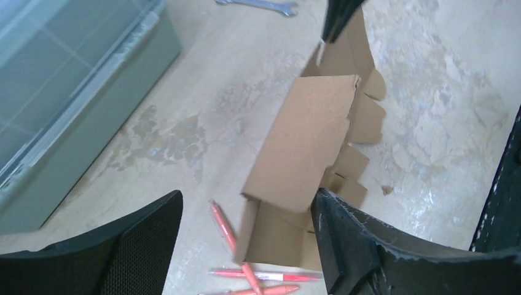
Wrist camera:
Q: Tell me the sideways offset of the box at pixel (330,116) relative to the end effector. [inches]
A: 1.8 right
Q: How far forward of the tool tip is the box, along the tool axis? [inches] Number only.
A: 1.5
